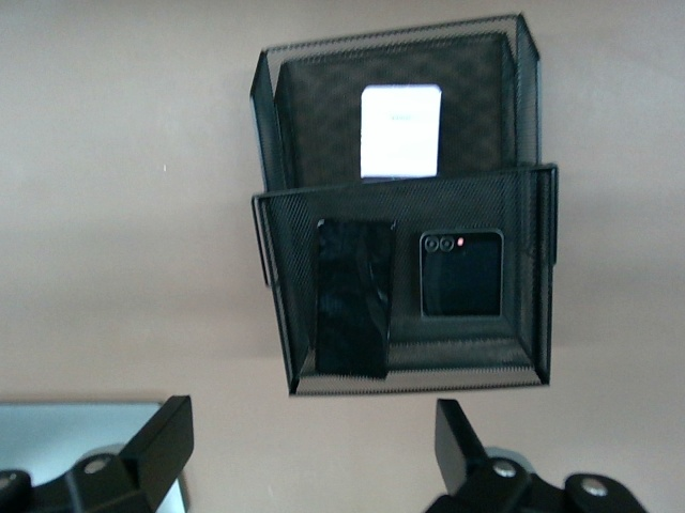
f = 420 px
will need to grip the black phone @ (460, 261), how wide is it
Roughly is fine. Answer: around 7 cm
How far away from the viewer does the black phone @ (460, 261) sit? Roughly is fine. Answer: around 37 cm
